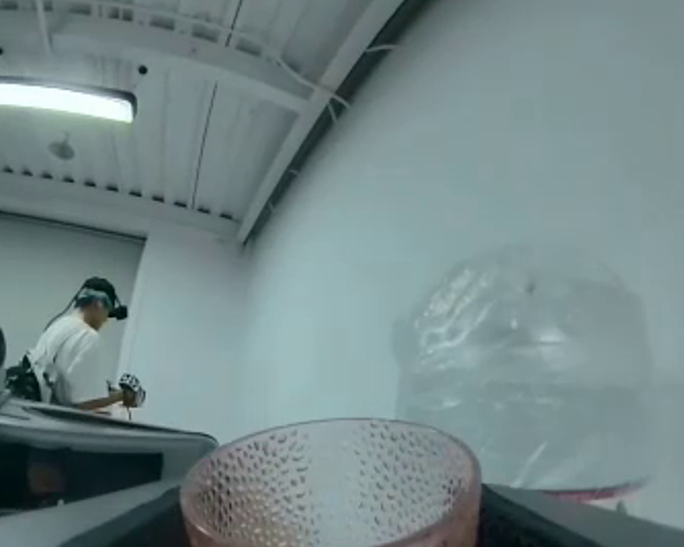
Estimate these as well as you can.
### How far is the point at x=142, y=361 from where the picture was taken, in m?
I'd say 2.410 metres.

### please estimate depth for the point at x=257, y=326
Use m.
2.195 metres or so.

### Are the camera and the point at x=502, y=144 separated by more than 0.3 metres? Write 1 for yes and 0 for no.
1

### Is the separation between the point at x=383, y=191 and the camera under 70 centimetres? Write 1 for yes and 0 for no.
0

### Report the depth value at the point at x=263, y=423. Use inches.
Close to 62.9 inches.

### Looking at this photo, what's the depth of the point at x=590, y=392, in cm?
It's about 16.8 centimetres away.

